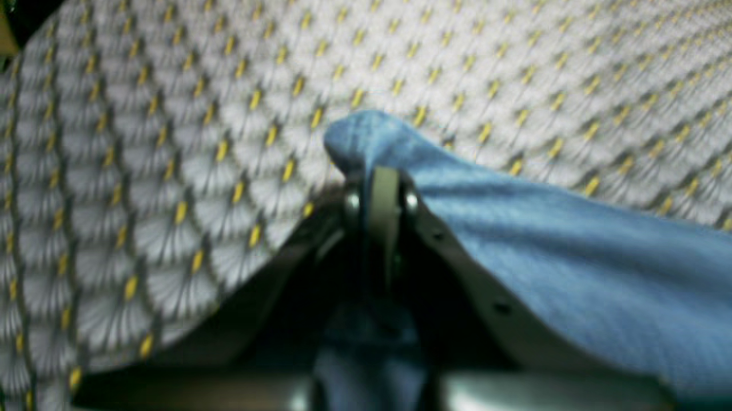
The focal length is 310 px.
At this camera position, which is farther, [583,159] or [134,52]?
[134,52]

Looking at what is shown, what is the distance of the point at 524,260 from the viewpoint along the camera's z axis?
5.57 inches

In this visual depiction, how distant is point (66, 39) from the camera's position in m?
0.213

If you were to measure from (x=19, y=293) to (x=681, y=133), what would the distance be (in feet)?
1.179

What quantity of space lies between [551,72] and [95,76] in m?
0.298

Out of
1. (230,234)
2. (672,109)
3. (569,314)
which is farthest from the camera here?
(672,109)

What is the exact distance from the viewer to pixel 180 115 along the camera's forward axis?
0.605ft

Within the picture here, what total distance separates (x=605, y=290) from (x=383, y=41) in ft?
0.654

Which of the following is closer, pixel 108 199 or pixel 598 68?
pixel 108 199

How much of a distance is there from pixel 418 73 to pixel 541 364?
191 mm

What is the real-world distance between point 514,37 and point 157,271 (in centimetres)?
26.4

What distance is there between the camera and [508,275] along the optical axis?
0.138m

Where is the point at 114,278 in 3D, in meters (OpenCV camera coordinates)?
(-0.119, 0.033, 0.142)

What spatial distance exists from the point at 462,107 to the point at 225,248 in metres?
0.156

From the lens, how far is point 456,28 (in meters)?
0.225

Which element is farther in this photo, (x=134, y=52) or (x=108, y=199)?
(x=134, y=52)

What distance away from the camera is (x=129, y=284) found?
0.465ft

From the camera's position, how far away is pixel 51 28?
0.715 ft

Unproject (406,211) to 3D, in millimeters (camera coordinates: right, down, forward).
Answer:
(11, 1, 99)

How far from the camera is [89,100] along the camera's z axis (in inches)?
7.43

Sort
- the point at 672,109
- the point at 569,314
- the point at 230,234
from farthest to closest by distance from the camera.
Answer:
the point at 672,109, the point at 230,234, the point at 569,314

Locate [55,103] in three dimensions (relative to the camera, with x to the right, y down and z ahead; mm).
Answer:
(-195, -65, 188)

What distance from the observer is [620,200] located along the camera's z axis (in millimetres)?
162
